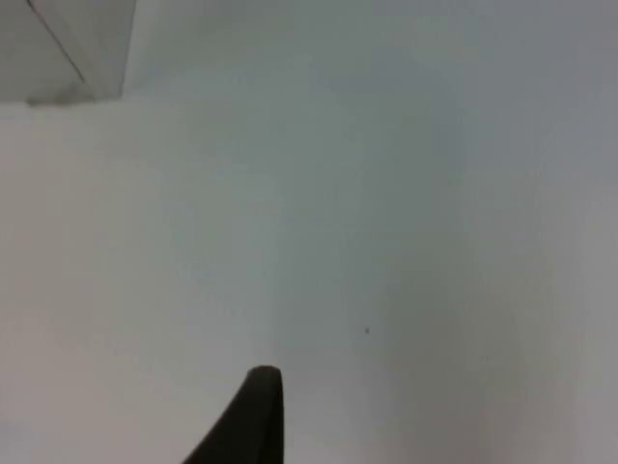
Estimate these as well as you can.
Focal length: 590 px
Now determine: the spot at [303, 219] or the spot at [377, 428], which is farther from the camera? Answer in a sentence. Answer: In terms of distance to the camera, between the spot at [303, 219] and the spot at [377, 428] the larger belongs to the spot at [303, 219].
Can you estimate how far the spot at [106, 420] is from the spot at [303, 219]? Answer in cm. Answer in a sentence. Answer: The direct distance between the spot at [303, 219] and the spot at [106, 420] works out to 17.4 cm.
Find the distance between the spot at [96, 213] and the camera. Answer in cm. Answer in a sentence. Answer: From the lens, the spot at [96, 213] is about 40.8 cm away.
